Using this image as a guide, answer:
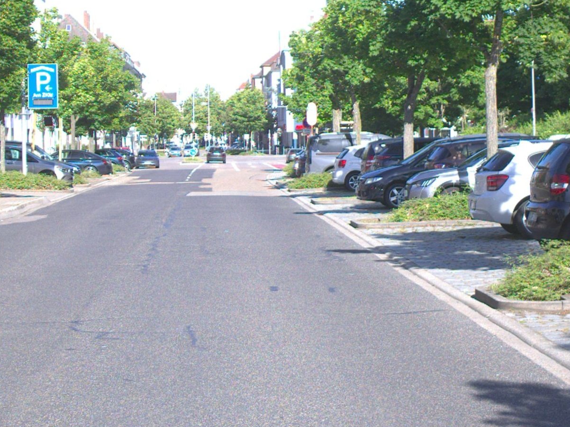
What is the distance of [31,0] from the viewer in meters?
40.7

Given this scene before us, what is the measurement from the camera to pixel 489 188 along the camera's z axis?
25.2 m

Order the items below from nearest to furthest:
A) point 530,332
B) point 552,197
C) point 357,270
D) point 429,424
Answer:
point 429,424
point 530,332
point 357,270
point 552,197

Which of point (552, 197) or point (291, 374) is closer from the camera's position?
point (291, 374)

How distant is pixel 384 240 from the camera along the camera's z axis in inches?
953

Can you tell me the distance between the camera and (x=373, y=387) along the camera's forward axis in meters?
9.90

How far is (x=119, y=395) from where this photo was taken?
9584 millimetres

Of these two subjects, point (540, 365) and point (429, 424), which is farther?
point (540, 365)

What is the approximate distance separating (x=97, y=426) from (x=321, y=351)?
10.9ft

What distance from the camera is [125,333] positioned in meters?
12.8

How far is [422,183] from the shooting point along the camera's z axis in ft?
104

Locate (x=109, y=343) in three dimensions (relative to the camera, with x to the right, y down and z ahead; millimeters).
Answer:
(-1322, 975, 12192)

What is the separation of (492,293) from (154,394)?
21.3ft

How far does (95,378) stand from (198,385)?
2.28ft

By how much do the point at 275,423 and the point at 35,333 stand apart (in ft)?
15.4

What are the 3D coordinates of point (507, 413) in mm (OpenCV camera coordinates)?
(1243, 1106, 9130)

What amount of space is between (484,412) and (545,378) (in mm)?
1452

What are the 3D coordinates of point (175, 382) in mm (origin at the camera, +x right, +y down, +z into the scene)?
(-685, 1048, 10146)

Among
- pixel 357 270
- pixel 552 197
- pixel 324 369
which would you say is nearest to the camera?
pixel 324 369

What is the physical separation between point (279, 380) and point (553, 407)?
5.91ft

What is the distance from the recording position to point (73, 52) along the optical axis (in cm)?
6316

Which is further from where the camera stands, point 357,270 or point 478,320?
point 357,270

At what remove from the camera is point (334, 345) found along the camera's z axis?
39.5 feet
